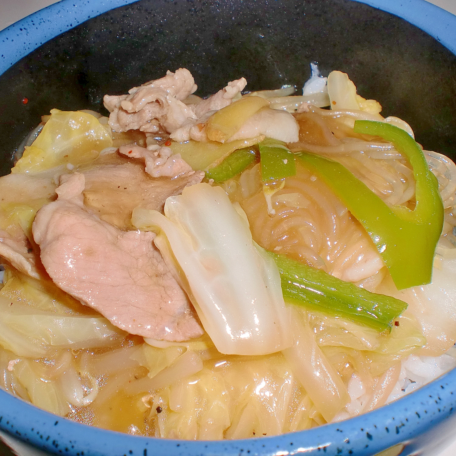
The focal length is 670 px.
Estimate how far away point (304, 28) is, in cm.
22.5
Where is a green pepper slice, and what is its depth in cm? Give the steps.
Location: (394, 221)
Edges: (354, 124), (431, 279)
Size in pixels = √((431 − 354)² + (279 − 124)²) = 173 px
Physical size ≈ 4.6 cm
Depth = focal length × physical size / size in pixels = 670 × 4.6 / 173 = 17.8 cm
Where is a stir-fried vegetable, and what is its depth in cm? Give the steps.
Location: (220, 270)
Edges: (174, 197), (273, 351)
Size in pixels = √((273 − 174)² + (351 − 197)²) = 183 px
Physical size ≈ 4.5 cm
Depth = focal length × physical size / size in pixels = 670 × 4.5 / 183 = 16.5 cm
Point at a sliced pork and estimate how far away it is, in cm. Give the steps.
Location: (112, 268)
Edges: (43, 206), (189, 338)
Size in pixels = √((189 − 43)² + (338 − 206)²) = 197 px
Physical size ≈ 4.9 cm
Depth = focal length × physical size / size in pixels = 670 × 4.9 / 197 = 16.7 cm
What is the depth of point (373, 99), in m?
0.230
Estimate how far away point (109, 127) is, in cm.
22.4
